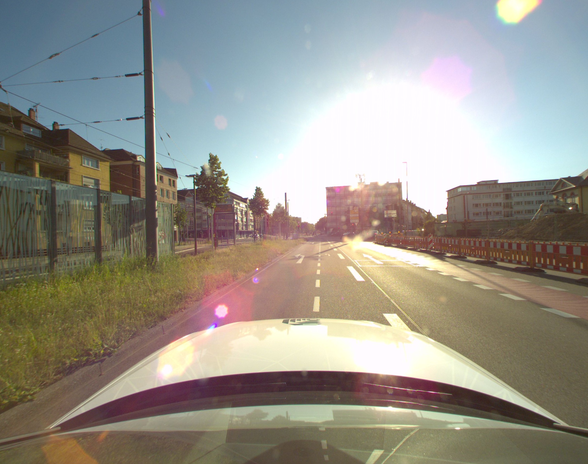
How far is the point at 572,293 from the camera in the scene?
540 cm

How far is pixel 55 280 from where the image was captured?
19.1 ft

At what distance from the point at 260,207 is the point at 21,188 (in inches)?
673

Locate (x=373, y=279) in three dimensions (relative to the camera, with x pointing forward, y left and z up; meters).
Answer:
(7.35, -2.54, -1.50)

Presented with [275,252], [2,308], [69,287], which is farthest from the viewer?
[275,252]

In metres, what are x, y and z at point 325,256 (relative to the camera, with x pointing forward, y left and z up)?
(14.43, -1.97, -1.51)

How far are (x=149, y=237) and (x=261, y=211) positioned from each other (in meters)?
13.8

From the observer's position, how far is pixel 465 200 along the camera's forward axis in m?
77.0

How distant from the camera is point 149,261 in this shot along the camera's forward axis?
8.00 m

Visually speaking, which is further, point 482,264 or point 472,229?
point 472,229

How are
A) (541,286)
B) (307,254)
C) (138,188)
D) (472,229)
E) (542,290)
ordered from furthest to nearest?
(138,188), (472,229), (307,254), (541,286), (542,290)

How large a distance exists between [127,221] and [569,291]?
13246 mm

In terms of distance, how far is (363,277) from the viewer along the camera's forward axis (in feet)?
25.2

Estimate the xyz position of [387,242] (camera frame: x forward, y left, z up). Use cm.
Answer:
(2690, -1096, -116)

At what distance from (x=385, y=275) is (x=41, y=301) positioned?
343 inches

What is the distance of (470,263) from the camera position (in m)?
10.3

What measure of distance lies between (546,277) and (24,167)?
164 feet

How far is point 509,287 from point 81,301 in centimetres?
999

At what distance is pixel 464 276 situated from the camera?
7.66 m

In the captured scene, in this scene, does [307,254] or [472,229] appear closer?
[307,254]

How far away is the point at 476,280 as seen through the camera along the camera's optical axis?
7.02 m

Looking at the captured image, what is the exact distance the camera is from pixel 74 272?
6.39 meters

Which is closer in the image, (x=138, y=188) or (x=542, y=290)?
(x=542, y=290)
